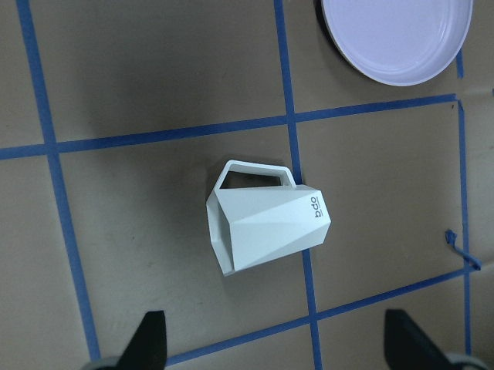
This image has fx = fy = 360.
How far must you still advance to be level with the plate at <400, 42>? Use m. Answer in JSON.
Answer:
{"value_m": 0.278}
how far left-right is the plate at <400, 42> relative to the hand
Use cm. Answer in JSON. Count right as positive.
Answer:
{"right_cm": 16.4}
